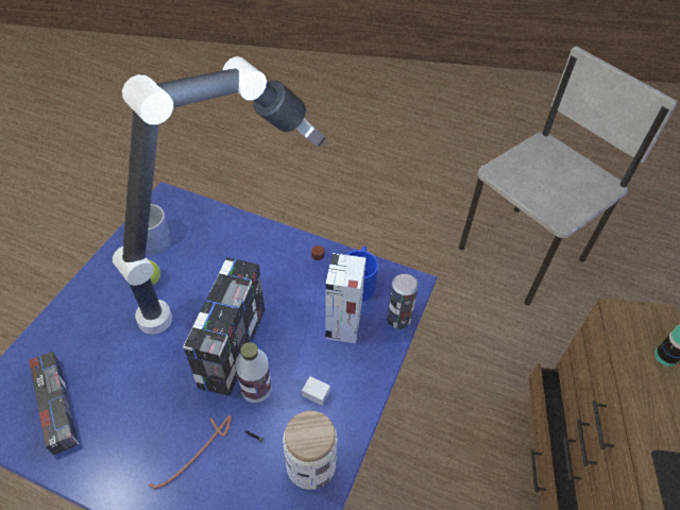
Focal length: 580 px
Between the spot at pixel x=305, y=424 and the can at x=402, y=301, the object deeper in the scene is the can at x=402, y=301.
The 3D distance between the box at x=225, y=326 and the can at x=402, y=301 comes to 35.3 cm.
The distance between the camera and the spot at pixel x=392, y=417 comes out to 210.1 cm.
The box at x=225, y=326 lies at roughly 105.8 cm from the camera.
Out of the spot at pixel x=626, y=267 and the block at x=316, y=390, closest to the camera is the block at x=316, y=390.
The spot at pixel x=209, y=375 has a depth from the camera of 109.6 cm.
Relative to the camera, the spot at pixel x=398, y=394 sits at a depth of 215.6 cm.
The direct distance between the spot at pixel x=398, y=394 and the block at x=316, y=390 works out to 108.5 cm.
